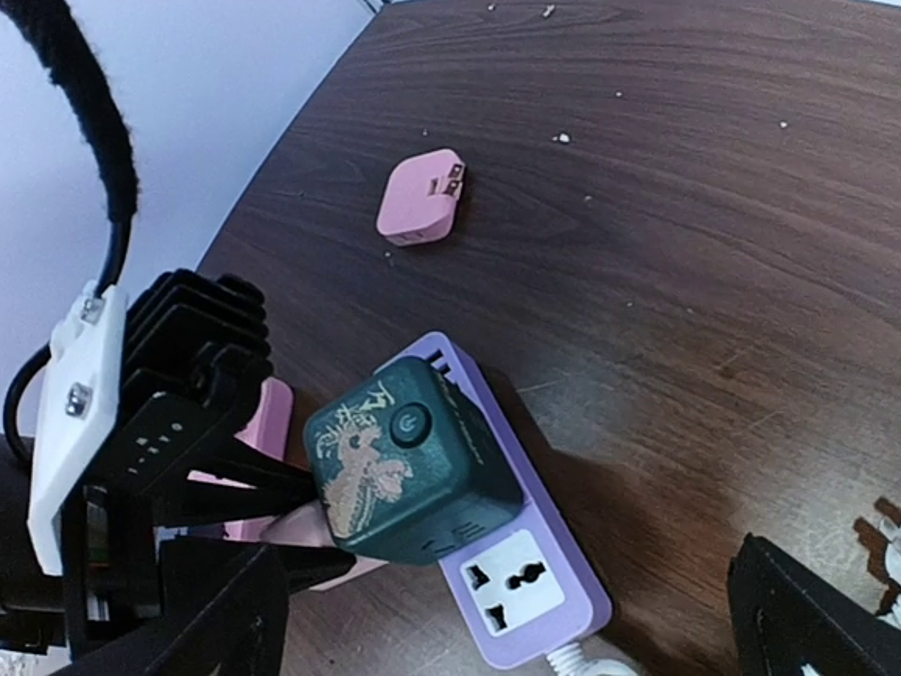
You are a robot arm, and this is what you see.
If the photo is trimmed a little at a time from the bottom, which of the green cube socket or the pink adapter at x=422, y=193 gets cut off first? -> the green cube socket
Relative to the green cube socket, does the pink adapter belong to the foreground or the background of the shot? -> the background
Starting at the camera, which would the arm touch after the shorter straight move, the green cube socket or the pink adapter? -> the green cube socket
